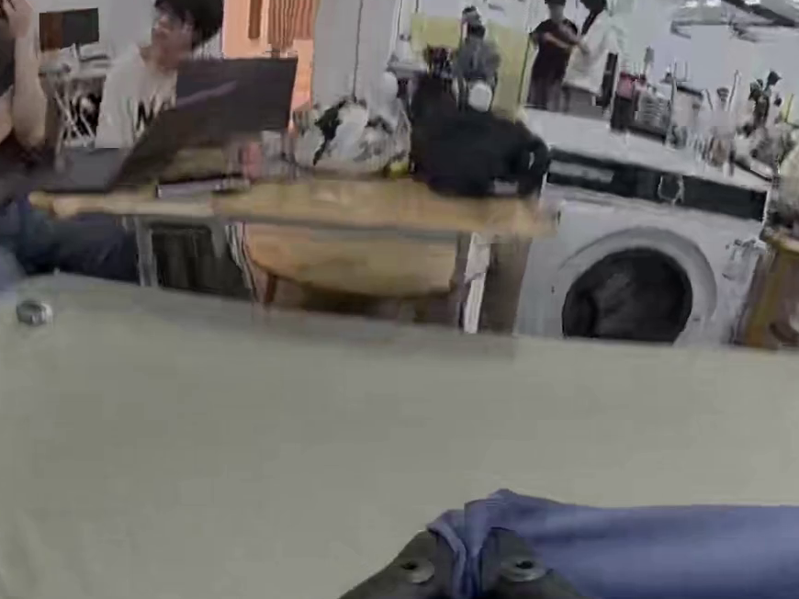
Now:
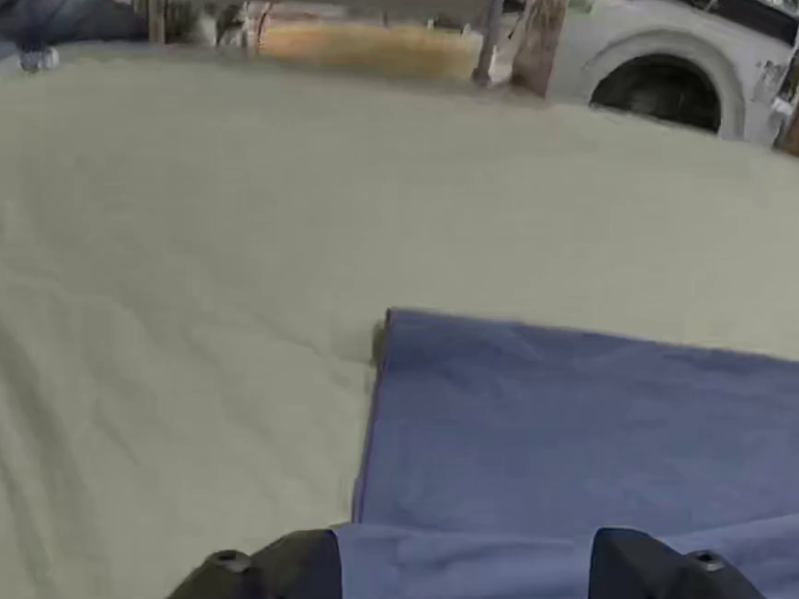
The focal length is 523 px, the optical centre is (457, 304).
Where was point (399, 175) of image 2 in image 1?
[378, 504]
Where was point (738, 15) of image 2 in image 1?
[705, 201]
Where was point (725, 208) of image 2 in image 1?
[681, 467]
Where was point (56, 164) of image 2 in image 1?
[73, 488]
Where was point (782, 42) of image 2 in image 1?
[750, 219]
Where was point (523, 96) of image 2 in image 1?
[493, 342]
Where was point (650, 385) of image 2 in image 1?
out of view
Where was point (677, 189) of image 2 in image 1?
[636, 456]
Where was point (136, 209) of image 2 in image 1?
[156, 561]
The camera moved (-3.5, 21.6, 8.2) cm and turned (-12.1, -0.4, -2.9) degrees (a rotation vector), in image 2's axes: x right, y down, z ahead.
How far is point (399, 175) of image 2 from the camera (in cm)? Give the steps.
Same point in image 1: (378, 504)
Lens distortion: too large to triangulate
Estimated depth ≈ 48.3 cm
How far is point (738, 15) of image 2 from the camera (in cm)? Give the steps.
Same point in image 1: (705, 201)
Lens distortion: too large to triangulate
Estimated depth ≈ 95.9 cm
